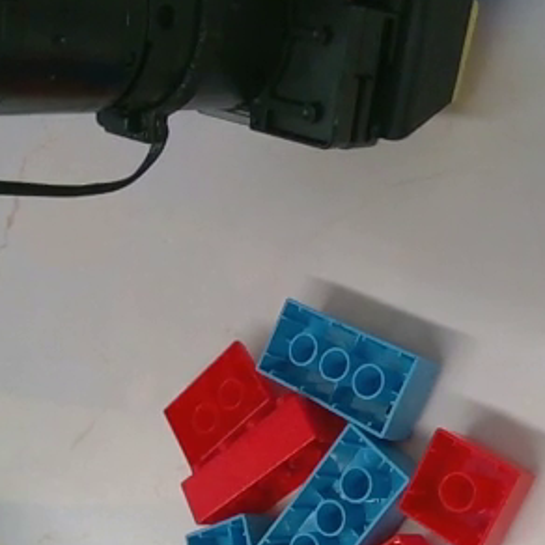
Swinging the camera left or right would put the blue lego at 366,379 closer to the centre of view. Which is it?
right

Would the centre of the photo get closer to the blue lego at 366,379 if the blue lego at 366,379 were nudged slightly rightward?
no

